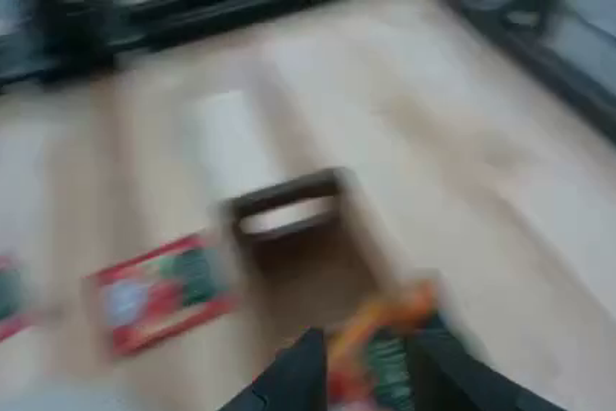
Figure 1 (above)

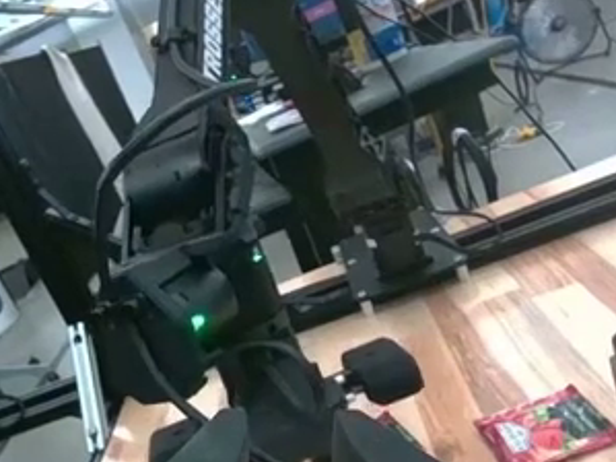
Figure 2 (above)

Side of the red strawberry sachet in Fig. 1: left.
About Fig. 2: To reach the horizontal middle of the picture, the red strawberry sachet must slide left.
